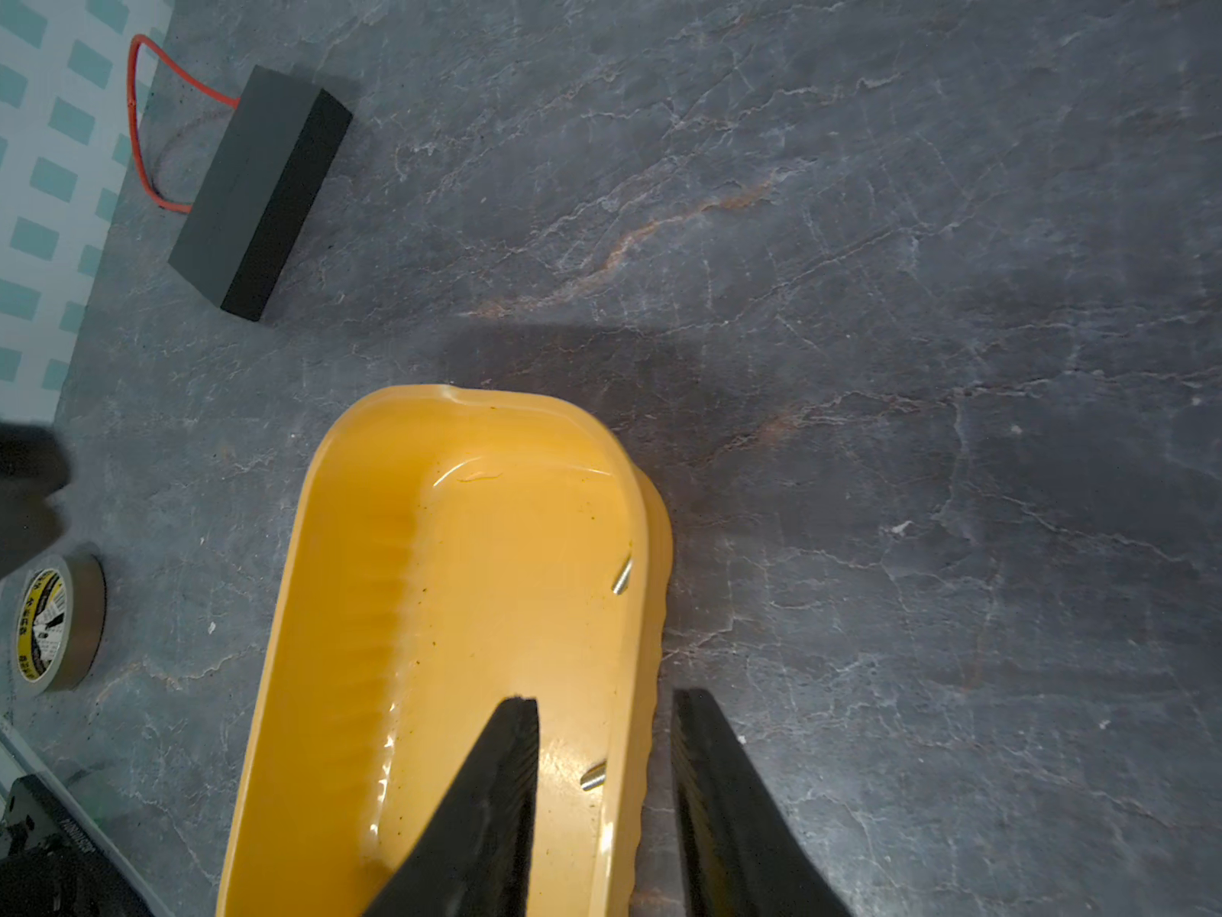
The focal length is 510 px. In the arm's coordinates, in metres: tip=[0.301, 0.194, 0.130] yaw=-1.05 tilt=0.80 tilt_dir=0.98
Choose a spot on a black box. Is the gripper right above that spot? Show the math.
Black box: pixel (287, 125)
Going straight down, the gripper lands at: (737, 654)
Gap right in the picture ~ -0.292 m
Gap up in the picture ~ 0.317 m
Picture right, in the arm's axes = (cos(yaw), sin(yaw)) = (cos(-1.05), sin(-1.05)) = (0.498, -0.867)
Picture up, in the arm's axes = (-sin(yaw), cos(yaw)) = (0.867, 0.498)
Move = gap right * picture right + gap up * picture up = -0.292 * (0.498, -0.867) + 0.317 * (0.867, 0.498) = (0.129, 0.411) m
Target = tip + move = (0.301, 0.194) + (0.129, 0.411) = (0.430, 0.605) m
Length of the move = sqrt(0.129**2 + 0.411**2) = 0.431 m
Lined up (within 0.02 m)? 0.431 >= 0.02, so no
